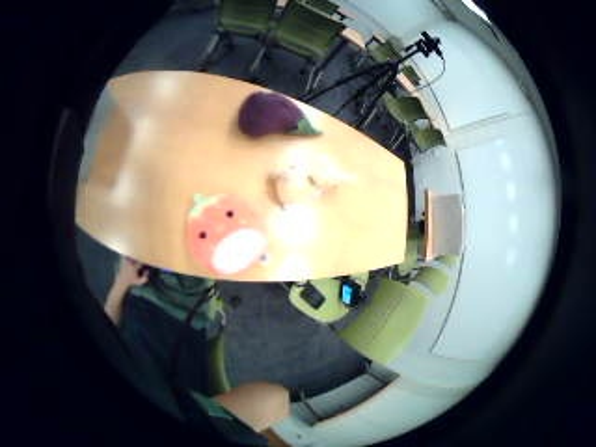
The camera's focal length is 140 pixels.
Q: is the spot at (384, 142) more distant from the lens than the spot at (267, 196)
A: Yep
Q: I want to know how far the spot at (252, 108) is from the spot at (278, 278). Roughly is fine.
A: About 342mm apart.
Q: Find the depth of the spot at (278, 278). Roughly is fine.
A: 288mm or so.
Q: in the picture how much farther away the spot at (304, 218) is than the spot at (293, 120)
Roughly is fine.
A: It's 70mm deeper.
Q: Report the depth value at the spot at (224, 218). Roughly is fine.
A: The camera is 246mm from the spot at (224, 218).
